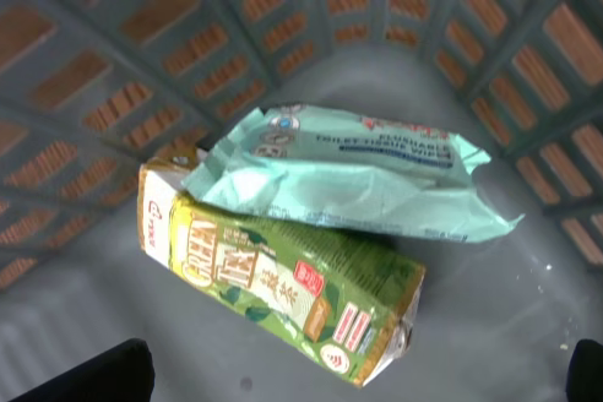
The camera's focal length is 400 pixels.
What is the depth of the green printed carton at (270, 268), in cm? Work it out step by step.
True span ≈ 13.8 cm
Opposite edges: (139, 205), (409, 335)
Apparent span = sqrt((409 - 139)^2 + (335 - 205)^2) = 300 px
Distance = focal length * true span / apparent span = 400 * 13.8 / 300 = 18.4 cm
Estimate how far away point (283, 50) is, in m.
0.183
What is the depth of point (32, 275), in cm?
21.2
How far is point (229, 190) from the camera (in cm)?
15.5
